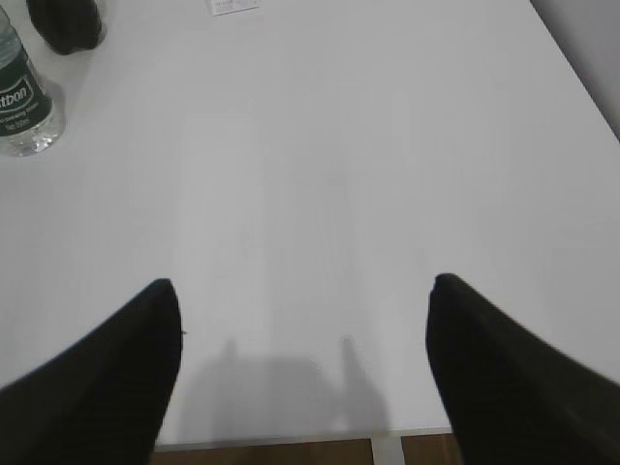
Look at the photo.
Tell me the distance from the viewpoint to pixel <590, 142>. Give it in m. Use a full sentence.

The z-distance from the camera to pixel <590, 142> is 0.35 m.

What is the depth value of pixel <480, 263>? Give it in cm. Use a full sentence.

From the lens, pixel <480, 263> is about 30 cm away.

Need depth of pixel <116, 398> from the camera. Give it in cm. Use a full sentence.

The distance between the lens and pixel <116, 398> is 8 cm.

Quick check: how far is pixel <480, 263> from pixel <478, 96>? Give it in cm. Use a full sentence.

Between pixel <480, 263> and pixel <478, 96>, the distance is 15 cm.

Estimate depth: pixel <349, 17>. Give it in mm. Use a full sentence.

Pixel <349, 17> lies at roughly 439 mm from the camera.

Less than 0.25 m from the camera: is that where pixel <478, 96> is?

No.

